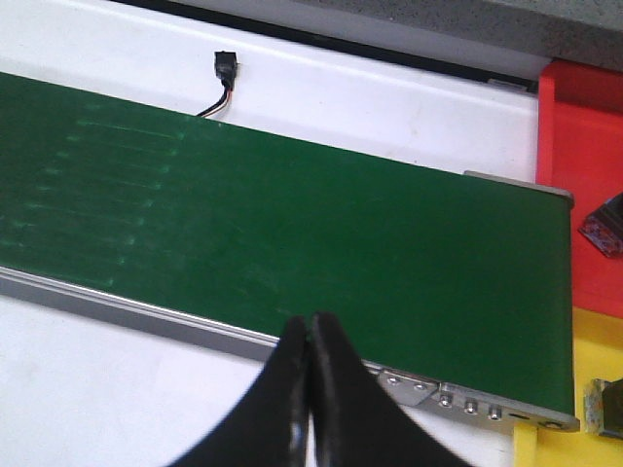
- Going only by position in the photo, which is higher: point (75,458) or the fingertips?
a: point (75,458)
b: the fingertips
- b
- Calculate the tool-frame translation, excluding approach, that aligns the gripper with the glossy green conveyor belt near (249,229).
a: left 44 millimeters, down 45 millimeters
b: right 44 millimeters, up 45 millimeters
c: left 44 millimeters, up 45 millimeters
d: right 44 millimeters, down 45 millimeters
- a
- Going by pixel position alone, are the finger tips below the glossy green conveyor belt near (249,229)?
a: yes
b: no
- a
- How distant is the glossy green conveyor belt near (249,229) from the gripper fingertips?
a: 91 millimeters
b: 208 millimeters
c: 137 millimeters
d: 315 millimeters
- b
